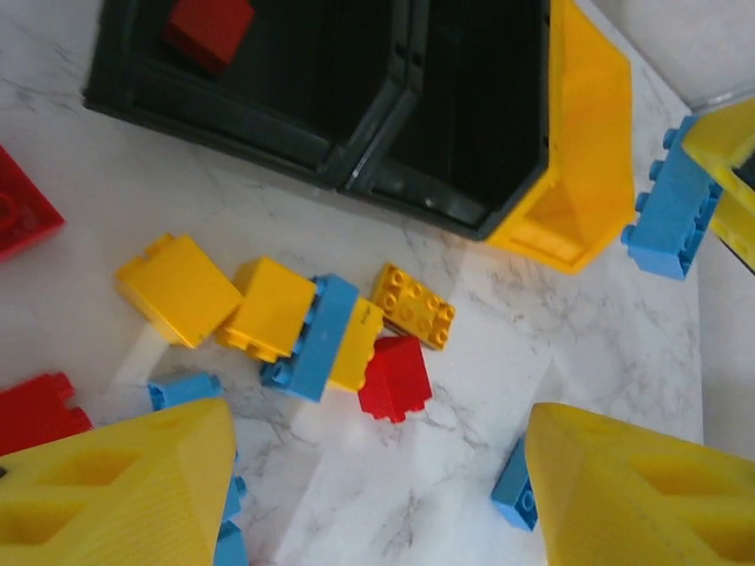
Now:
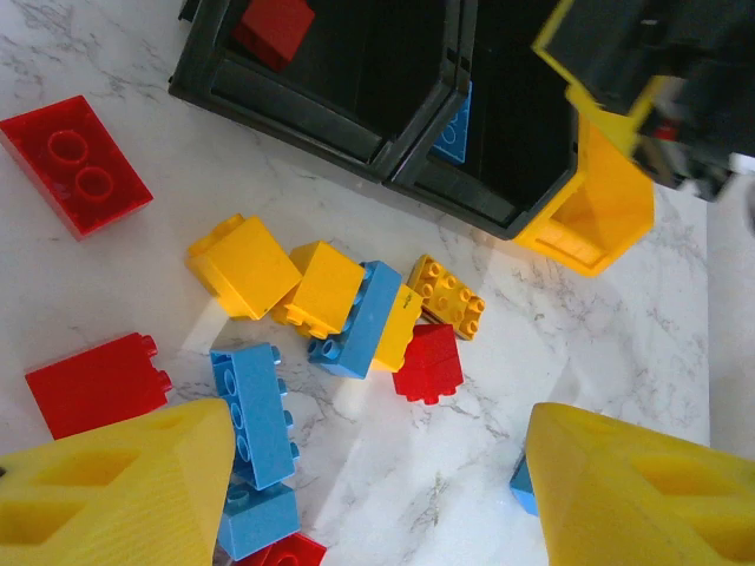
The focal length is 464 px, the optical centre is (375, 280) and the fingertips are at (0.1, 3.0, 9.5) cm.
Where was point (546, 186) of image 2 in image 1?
[516, 184]
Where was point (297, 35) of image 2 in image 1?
[235, 37]
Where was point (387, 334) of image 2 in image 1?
[343, 352]
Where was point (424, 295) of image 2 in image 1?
[386, 306]
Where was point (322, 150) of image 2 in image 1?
[262, 158]
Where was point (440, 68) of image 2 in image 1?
[388, 66]
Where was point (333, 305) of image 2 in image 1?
[280, 327]
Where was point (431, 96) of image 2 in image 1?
[380, 95]
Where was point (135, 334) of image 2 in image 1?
[45, 375]
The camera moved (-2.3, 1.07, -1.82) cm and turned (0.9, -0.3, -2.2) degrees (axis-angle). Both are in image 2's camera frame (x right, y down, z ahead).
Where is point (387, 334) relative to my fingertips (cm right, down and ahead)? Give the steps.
Same point in image 1: (343, 352)
Lens distortion: small
Without the rotation = (343, 352) rotated by (-0.9, 0.3, 2.2) degrees = (342, 358)
Shift in x = 342 - 387 = -45 px
Pixels from centre = 342 - 375 = -33 px
Depth = (focal length * move right - pixels from centre * move ahead) / shift = (464 * (-2.3) - (-33) * (-1.82)) / (-45) = (-1067.2 - 60.06) / (-45) = -1127.26 / (-45) = 25.1 cm
Right of the camera = (x - centre x) * depth / focal length = (387 - 375) * 25.1 / 464 = 0.6 cm
Down from the camera = (y - centre y) * depth / focal length = (334 - 280) * 25.1 / 464 = 2.9 cm
From the fingertips = (right, down, depth) - fingertips = (0.6, 2.9, 25.1) - (0.1, 3.0, 9.5) = (0.5, -0.1, 15.6) cm
Would the fingertips close on that exact spot? no
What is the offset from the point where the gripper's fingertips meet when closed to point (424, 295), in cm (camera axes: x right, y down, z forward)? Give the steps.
Same point in image 1: (386, 306)
Lens distortion: small
Without the rotation = (386, 306) rotated by (-0.9, 0.3, 2.2) degrees = (387, 314)
Shift in x = 387 - 424 = -37 px
Pixels from centre = 387 - 375 = 12 px
Depth = (focal length * move right - pixels from centre * move ahead) / shift = (464 * (-2.3) - 12 * (-1.82)) / (-37) = (-1067.2 - (-21.84)) / (-37) = -1045.36 / (-37) = 28.3 cm
Right of the camera = (x - centre x) * depth / focal length = (424 - 375) * 28.3 / 464 = 3.0 cm
Down from the camera = (y - centre y) * depth / focal length = (295 - 280) * 28.3 / 464 = 0.9 cm
From the fingertips = (right, down, depth) - fingertips = (3.0, 0.9, 28.3) - (0.1, 3.0, 9.5) = (2.9, -2.1, 18.8) cm
Would the fingertips close on that exact spot? no
